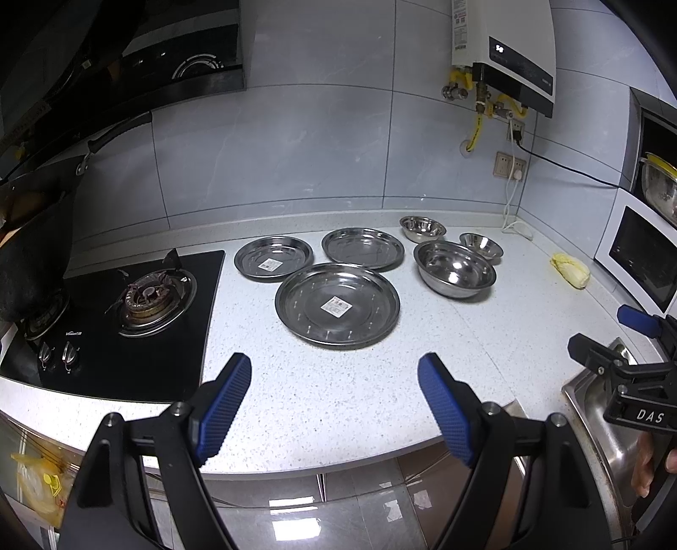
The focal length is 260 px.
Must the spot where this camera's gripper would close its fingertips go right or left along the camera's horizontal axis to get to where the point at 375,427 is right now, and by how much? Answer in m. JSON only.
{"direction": "right", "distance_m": 0.046}

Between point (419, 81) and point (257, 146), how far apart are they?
1.418 ft

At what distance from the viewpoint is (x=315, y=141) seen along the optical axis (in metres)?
0.537

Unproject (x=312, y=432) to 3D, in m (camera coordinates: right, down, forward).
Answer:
(-0.026, 0.170, 0.262)

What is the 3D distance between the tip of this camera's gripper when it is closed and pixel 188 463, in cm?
9.2

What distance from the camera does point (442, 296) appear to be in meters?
0.463

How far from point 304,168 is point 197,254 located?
32.7cm

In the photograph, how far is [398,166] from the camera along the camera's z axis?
0.613 m

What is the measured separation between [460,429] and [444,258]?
0.509 m

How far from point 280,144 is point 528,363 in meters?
0.664

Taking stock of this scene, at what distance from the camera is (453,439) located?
0.071 metres

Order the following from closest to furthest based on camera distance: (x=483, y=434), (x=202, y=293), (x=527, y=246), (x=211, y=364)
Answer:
(x=483, y=434) → (x=211, y=364) → (x=202, y=293) → (x=527, y=246)

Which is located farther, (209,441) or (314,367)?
(314,367)

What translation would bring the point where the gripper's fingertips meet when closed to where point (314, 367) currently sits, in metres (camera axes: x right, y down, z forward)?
(-0.028, 0.078, 0.207)

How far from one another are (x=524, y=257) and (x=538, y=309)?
250 mm

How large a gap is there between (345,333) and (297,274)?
15.3 cm

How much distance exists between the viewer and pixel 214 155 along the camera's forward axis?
49.9 cm

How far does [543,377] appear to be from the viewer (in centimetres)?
30.2

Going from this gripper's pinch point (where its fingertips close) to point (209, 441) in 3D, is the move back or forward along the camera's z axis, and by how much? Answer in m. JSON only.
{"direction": "back", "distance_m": 0.066}

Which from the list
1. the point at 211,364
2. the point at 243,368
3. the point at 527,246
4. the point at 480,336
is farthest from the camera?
the point at 527,246

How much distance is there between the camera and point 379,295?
45.6cm

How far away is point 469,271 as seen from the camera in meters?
0.501

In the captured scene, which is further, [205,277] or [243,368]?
[205,277]

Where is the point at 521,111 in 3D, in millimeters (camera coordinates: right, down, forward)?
(556, -519, 495)

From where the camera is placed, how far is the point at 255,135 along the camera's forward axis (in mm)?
497

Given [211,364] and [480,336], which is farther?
[480,336]

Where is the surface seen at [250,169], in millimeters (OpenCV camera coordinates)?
(-200, -270, 542)
